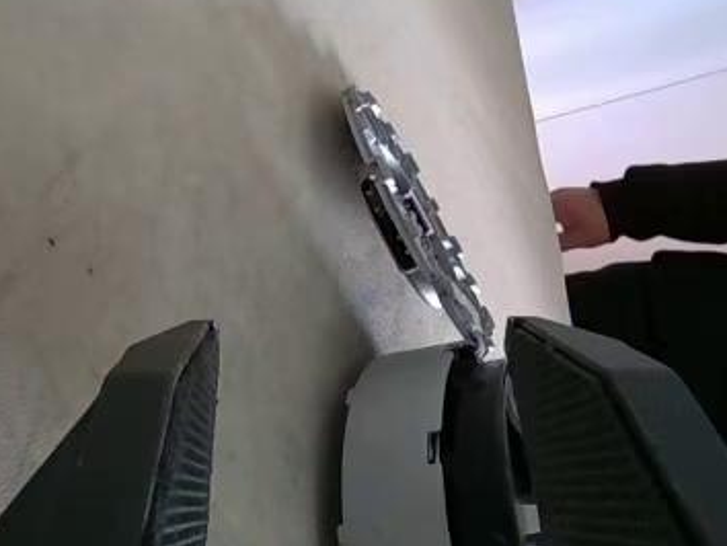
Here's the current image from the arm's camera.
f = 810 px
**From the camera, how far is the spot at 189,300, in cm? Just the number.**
14.8

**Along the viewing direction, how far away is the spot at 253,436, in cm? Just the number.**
15.8

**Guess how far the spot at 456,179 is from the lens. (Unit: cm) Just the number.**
39.1

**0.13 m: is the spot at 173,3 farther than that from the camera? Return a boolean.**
true

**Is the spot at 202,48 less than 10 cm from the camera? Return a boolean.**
false

